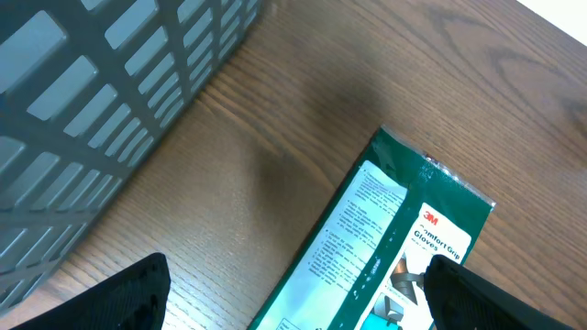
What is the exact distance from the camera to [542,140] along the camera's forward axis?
342 mm

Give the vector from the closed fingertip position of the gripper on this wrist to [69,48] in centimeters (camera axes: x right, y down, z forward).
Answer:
(-7.3, -7.2, 0.1)

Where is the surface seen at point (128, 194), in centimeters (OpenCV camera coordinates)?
(-14.4, 2.5, 25.5)

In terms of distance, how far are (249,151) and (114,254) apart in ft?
0.466

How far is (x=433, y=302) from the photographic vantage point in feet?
0.297

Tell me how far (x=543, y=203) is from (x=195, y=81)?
0.377m

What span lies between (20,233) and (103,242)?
0.119 meters

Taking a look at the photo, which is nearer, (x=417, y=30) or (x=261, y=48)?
(x=261, y=48)

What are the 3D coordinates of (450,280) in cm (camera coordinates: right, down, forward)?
(4.2, 3.1, 8.0)

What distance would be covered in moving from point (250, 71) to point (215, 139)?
7.9 centimetres

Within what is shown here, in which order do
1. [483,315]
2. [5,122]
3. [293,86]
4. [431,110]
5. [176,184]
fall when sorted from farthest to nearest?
1. [431,110]
2. [293,86]
3. [176,184]
4. [5,122]
5. [483,315]

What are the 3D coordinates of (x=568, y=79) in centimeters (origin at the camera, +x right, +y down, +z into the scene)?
(34.2, -10.9, 36.9)

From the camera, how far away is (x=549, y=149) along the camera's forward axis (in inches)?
13.43

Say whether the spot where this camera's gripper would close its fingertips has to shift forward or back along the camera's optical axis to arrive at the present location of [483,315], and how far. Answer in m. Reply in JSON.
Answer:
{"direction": "back", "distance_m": 0.028}

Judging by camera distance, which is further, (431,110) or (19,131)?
(431,110)

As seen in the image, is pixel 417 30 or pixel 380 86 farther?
pixel 417 30

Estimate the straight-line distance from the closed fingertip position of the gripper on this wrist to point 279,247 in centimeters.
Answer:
17.6

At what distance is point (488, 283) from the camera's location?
72mm

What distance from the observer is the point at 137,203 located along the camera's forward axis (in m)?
0.255

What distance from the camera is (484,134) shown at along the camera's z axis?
33.0 cm

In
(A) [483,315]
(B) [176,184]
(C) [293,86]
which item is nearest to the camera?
(A) [483,315]

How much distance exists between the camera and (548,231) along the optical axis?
0.317 metres

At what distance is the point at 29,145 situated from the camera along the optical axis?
0.347 ft

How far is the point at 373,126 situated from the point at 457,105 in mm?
107

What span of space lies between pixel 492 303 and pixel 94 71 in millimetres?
146

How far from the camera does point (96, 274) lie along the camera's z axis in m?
0.238

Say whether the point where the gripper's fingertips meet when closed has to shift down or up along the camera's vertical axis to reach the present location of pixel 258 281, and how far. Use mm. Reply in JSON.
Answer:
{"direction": "down", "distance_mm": 67}
